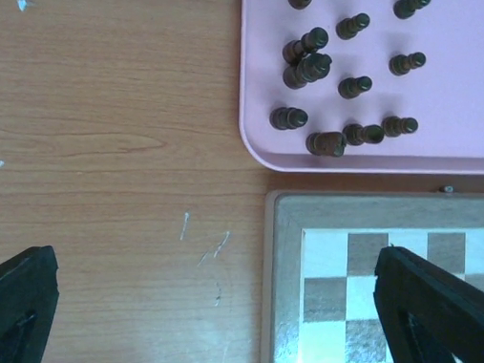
Tool tip moves 8cm along its heading. Still short of the pink tray at [464, 97] afterwards?

yes

Side of the pink tray at [464, 97] with respect to the end effector: left or right?

right

